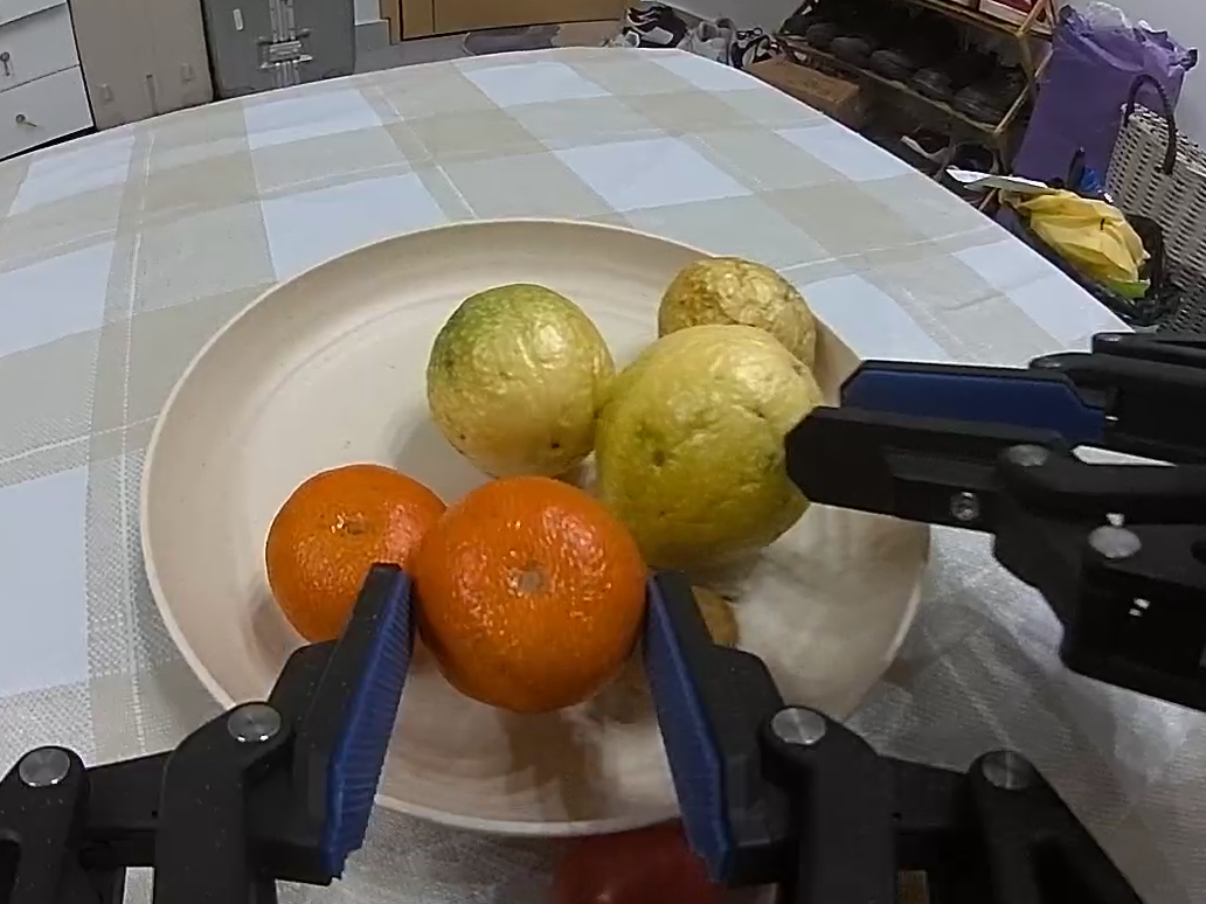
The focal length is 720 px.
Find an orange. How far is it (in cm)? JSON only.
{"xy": [528, 577], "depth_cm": 11.5}
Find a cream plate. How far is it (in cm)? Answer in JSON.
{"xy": [313, 377], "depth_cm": 24.5}
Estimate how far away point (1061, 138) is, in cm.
112.8
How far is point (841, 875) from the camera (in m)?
0.051
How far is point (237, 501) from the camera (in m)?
0.202
